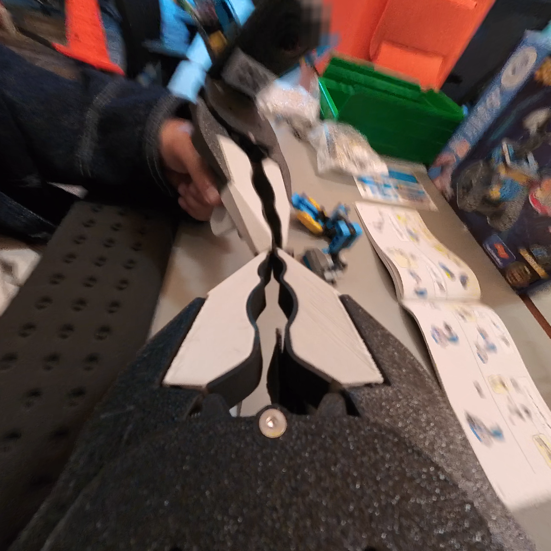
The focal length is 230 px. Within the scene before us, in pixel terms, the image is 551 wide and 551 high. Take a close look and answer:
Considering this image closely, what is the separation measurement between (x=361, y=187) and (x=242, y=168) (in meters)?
0.324

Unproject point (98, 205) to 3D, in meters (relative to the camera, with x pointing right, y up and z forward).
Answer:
(-0.182, 0.071, 0.237)

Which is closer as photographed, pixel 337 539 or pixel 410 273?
pixel 337 539

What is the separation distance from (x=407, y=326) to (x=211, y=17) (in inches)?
29.72

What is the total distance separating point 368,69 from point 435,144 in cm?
24.2

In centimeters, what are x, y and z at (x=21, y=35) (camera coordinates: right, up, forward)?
(-207.9, 196.4, 189.4)

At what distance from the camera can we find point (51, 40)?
1912mm

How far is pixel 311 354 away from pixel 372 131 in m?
0.553

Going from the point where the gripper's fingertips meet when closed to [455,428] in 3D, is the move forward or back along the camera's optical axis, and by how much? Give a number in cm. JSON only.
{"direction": "back", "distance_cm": 9.8}

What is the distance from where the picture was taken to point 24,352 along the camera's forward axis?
0.505 ft

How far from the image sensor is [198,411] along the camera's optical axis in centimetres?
5.9

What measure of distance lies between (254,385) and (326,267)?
0.691 ft

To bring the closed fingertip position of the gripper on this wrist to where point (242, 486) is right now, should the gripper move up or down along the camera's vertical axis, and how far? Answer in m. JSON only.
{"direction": "down", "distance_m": 0.054}

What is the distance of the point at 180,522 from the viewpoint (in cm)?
3.9

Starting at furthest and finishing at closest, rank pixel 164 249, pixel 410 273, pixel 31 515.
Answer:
pixel 410 273 → pixel 164 249 → pixel 31 515

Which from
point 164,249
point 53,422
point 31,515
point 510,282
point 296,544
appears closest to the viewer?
point 296,544

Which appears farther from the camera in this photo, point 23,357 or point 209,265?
point 209,265

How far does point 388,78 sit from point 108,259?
0.726m

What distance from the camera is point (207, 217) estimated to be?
0.247 metres

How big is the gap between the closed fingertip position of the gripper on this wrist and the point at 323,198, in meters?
0.265

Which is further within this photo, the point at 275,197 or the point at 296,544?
the point at 275,197

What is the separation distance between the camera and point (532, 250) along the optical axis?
335mm

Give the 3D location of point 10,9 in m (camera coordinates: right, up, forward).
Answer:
(-2.318, 2.330, 2.024)

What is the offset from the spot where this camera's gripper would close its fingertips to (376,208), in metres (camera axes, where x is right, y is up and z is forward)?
(0.173, 0.099, 0.242)

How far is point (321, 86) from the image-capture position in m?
0.537

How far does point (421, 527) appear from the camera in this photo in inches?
1.51

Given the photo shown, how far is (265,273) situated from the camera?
0.392 feet
